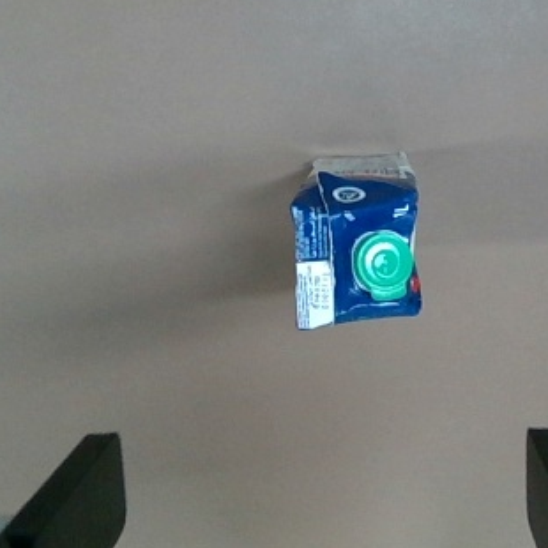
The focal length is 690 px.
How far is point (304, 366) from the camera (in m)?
0.582
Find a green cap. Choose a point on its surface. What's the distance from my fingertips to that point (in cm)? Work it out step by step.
Where the fingertips would meet: pixel (325, 441), depth ≈ 16.4 cm
Green cap: pixel (384, 255), depth ≈ 36.2 cm
Forward = object depth - fingertip depth = 36.2 - 16.4 = 19.8 cm
Right of the fingertips ≈ 1.8 cm
Down from the fingertips ≈ -2.6 cm
Total distance = √(forward² + right² + down²) = √(19.8² + 1.8² + (-2.6)²) = 20.1 cm
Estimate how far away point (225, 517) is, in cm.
60.7
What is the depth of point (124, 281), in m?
0.561
